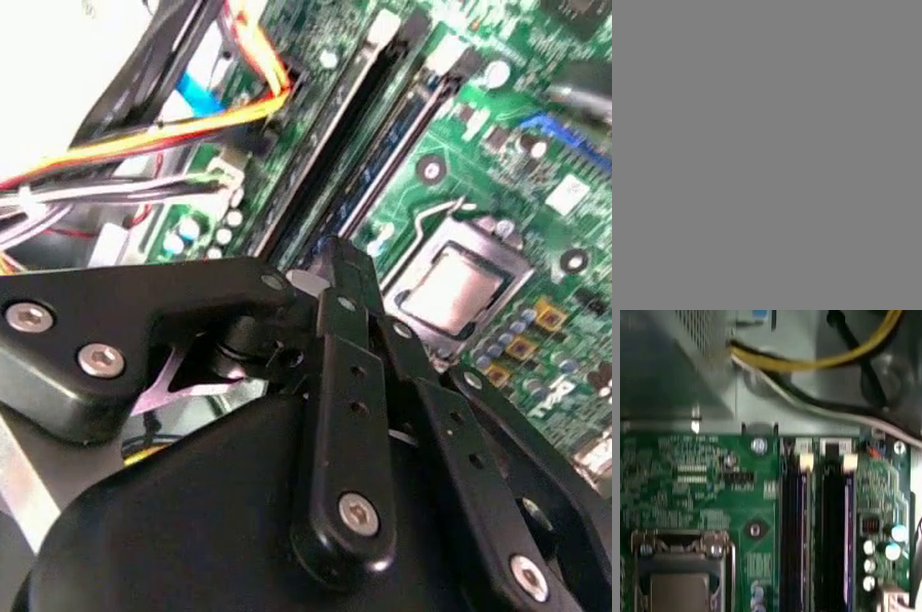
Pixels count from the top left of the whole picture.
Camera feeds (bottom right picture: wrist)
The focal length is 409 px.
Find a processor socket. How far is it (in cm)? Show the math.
Position in the image: (681, 603)
Opposite edges: (634, 600), (725, 600)
Span in the image = 725 - 634 = 91 px
True span: about 4.6 cm
Depth = focal length * true span / span in the image = 409 * 4.6 / 91 = 20.7 cm
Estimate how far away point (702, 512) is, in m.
0.21
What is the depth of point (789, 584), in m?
0.21
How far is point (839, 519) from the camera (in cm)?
20.1
